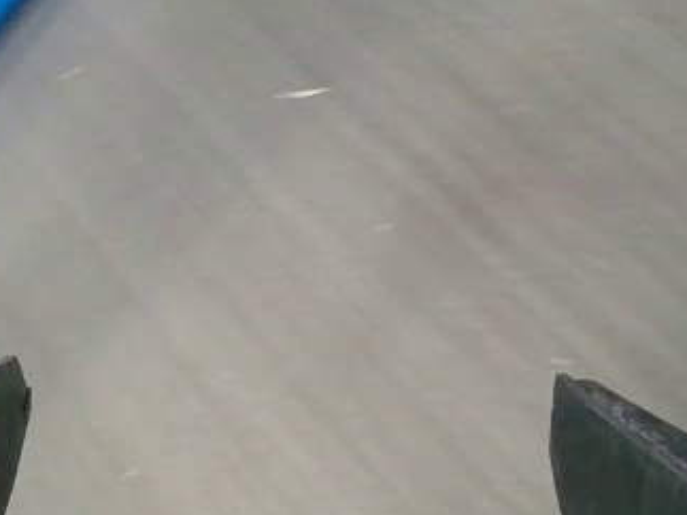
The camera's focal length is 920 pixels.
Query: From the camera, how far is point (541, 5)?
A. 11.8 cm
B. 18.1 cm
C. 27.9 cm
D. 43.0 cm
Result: D. 43.0 cm
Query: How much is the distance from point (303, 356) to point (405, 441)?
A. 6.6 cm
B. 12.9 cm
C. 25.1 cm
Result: A. 6.6 cm
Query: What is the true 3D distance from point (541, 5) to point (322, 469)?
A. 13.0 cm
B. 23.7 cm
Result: B. 23.7 cm
